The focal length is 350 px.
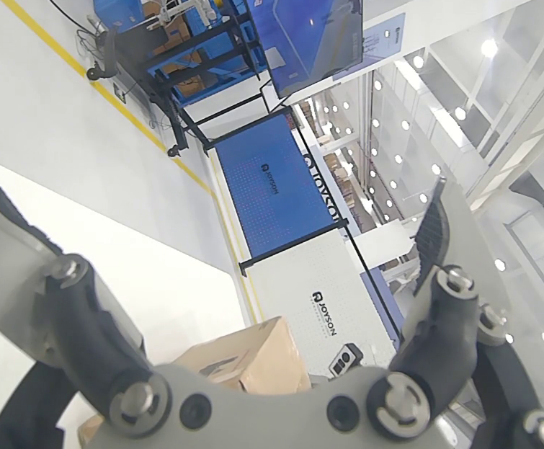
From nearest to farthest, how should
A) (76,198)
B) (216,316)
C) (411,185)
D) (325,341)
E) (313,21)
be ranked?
(216,316) < (76,198) < (313,21) < (325,341) < (411,185)

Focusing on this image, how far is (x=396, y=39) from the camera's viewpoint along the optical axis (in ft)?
10.928

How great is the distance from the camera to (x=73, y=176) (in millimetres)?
1506

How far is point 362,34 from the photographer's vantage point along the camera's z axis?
2591mm

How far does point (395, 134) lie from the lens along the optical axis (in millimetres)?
6192

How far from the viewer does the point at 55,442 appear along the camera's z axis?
0.257 ft

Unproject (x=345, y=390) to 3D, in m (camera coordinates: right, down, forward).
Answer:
(0.013, 0.030, 0.067)

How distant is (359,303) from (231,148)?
2116 mm

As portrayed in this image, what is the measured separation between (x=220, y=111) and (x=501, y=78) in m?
3.958

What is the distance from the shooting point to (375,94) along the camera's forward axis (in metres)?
6.037

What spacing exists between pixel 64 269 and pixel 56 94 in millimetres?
1895

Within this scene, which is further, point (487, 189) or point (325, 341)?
point (487, 189)

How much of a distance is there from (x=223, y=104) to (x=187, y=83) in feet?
1.709

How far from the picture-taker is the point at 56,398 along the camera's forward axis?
0.271ft

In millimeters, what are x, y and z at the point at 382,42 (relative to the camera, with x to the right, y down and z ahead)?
(1138, -1855, 3281)

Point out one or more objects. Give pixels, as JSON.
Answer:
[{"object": "box", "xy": [256, 350]}]

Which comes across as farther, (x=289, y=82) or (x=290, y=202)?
(x=290, y=202)

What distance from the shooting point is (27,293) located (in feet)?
0.256
